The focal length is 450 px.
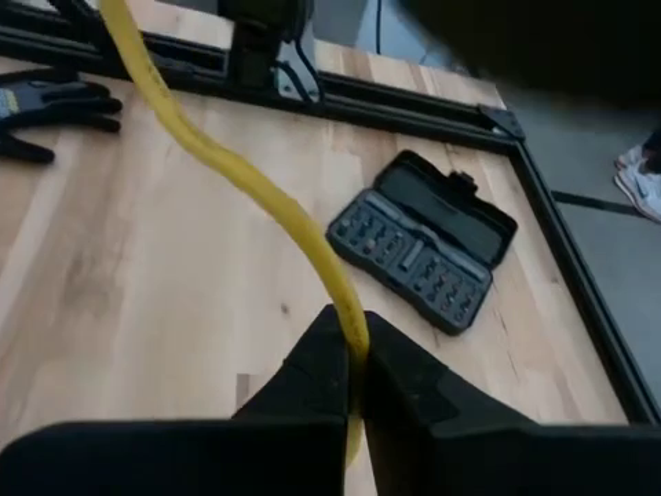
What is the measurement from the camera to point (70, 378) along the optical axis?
0.29 m

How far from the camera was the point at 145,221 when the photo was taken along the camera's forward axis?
0.38 meters

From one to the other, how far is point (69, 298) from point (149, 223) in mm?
91

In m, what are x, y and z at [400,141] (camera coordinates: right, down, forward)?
(0.087, -0.134, 0.566)

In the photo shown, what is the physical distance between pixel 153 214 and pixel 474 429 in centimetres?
38.3

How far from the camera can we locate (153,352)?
0.32 meters

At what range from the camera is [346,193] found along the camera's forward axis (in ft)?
1.57

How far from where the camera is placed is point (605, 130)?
99.58 inches

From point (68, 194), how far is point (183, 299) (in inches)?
5.61

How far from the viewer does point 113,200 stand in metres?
0.39

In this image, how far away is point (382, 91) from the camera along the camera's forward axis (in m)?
0.58

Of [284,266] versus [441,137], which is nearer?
[284,266]

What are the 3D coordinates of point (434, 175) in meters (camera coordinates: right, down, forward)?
(0.119, -0.083, 0.519)

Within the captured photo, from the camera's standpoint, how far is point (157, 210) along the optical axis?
1.292 ft

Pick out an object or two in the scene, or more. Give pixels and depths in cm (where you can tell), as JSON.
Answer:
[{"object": "yellow cord", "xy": [269, 207]}, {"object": "black bit case", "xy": [422, 244], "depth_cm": 43.7}]

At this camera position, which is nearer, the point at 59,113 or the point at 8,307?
the point at 8,307

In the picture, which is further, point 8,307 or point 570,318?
point 570,318

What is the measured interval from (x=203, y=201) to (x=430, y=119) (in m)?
0.33
